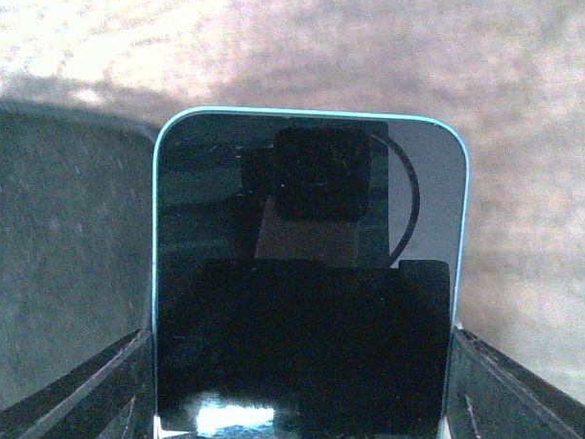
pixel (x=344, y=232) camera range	3.3 inches.
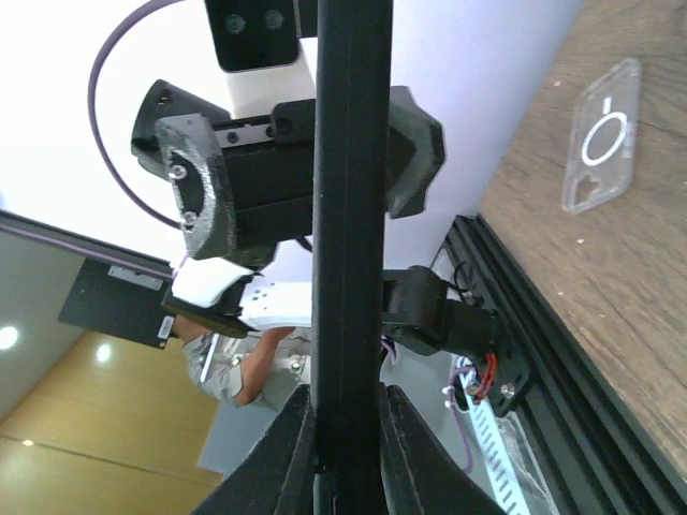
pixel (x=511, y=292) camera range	20.0 inches.
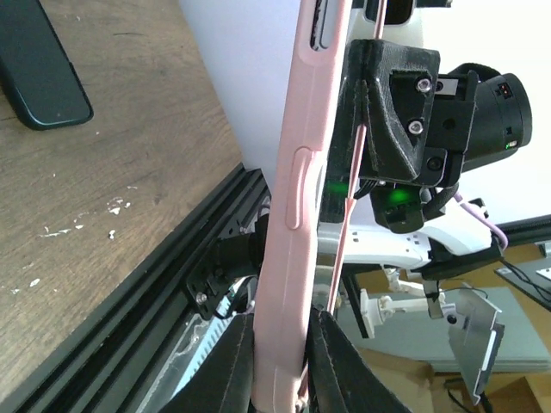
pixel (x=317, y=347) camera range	2.8 inches.
